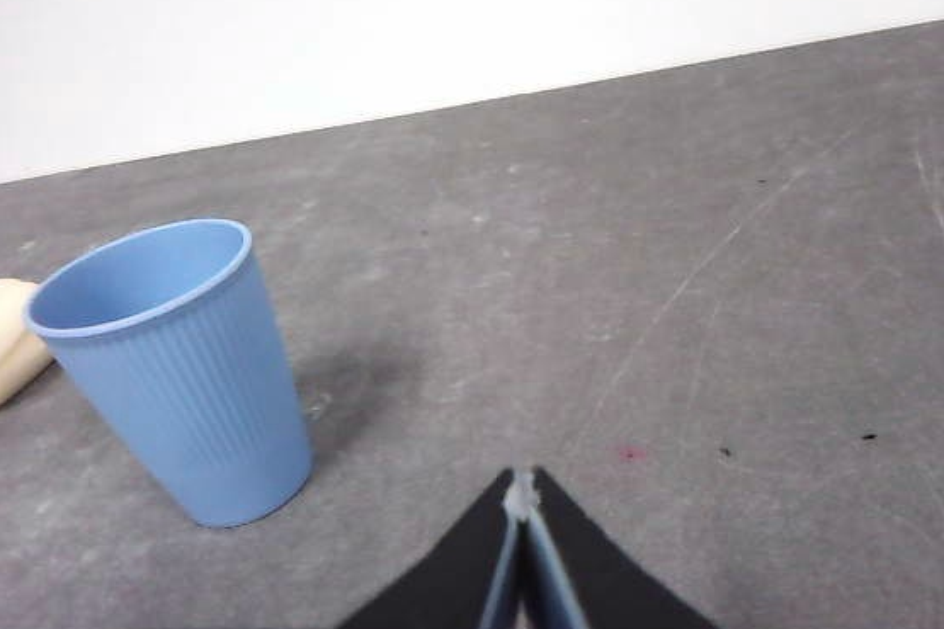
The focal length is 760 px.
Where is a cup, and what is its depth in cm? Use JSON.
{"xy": [177, 373], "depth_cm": 26.1}
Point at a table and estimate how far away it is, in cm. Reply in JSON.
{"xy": [730, 274], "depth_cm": 39.5}
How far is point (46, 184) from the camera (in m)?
0.785
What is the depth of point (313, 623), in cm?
26.6
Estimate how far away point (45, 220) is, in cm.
68.9
